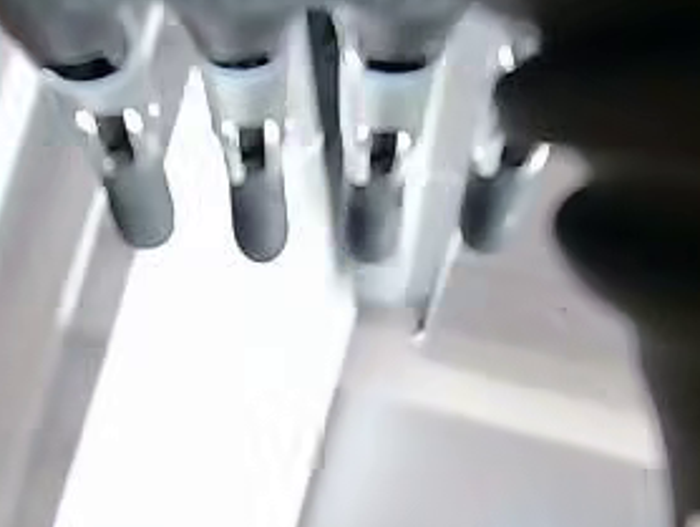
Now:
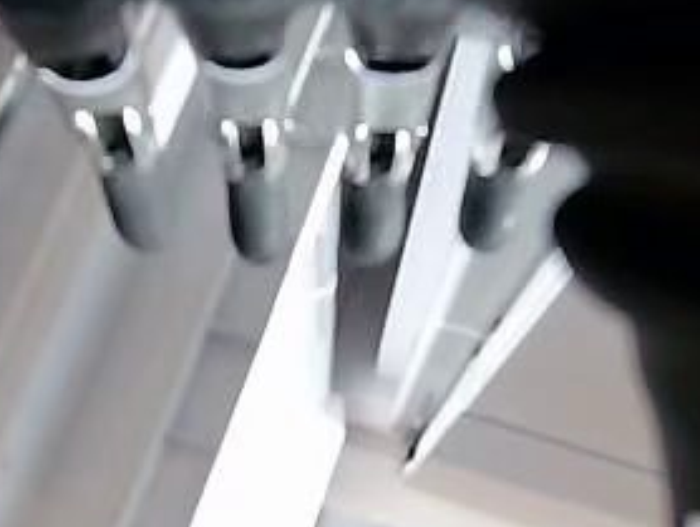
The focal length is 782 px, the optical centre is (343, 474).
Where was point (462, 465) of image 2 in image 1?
[474, 332]
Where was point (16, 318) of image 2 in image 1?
out of view
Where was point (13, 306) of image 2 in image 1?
out of view
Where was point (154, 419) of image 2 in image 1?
[86, 214]
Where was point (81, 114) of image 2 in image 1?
on the gripper
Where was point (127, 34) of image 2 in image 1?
on the gripper
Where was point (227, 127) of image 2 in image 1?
on the gripper
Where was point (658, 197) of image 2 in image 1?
on the gripper
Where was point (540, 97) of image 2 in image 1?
on the gripper
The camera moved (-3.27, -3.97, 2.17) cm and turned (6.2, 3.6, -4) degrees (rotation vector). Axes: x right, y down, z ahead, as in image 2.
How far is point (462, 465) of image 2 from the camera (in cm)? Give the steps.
Match in image 1: (474, 332)
Lens distortion: small
With the camera's turn undone = (474, 332) rotated by (-6.2, -3.6, 4) degrees = (429, 426)
Shift in y = 426 - 465 = -39 px
Pixels from centre = 426 - 474 = -48 px
Depth = (focal length * move down - pixels from centre * move ahead) / shift = (782 * (-3.97) - (-48) * 2.17) / (-39) = (-3104.54 - (-104.16)) / (-39) = -3000.38 / (-39) = 76.9 cm
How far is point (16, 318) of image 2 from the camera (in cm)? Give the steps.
Match in image 1: out of view, so can't triangulate
Estimated depth: about 19.9 cm
